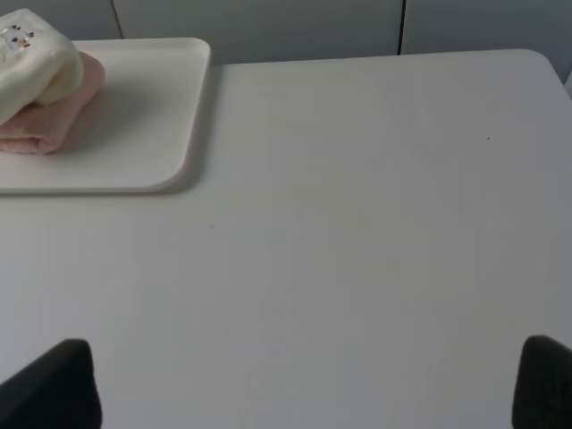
How far back from the lens is the tray at pixel (144,117), in centimeters?

59.3 cm

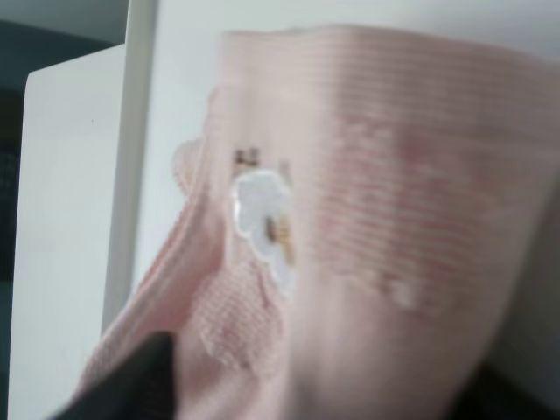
How far back from the lens is the point at (157,386), in centimeters?

10.2 cm

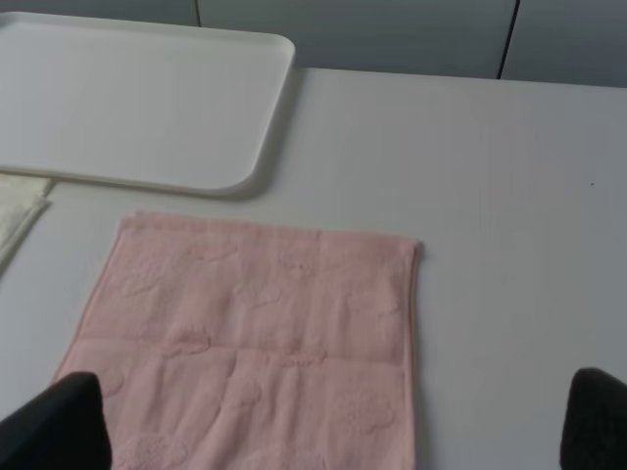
How far back from the lens is the cream towel at pixel (20,206), in centimeters?

51.1 cm

